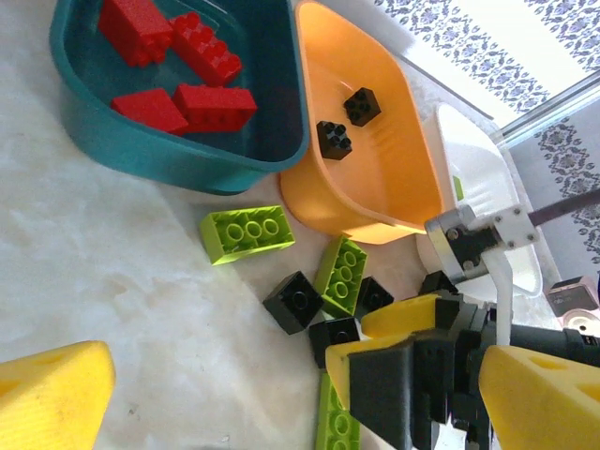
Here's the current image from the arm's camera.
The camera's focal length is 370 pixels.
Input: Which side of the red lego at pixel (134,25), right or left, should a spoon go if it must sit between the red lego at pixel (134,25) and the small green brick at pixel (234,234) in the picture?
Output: right
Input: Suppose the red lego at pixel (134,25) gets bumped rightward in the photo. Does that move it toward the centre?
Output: yes
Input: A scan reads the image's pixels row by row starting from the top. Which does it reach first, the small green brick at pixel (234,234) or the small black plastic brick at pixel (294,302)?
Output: the small green brick
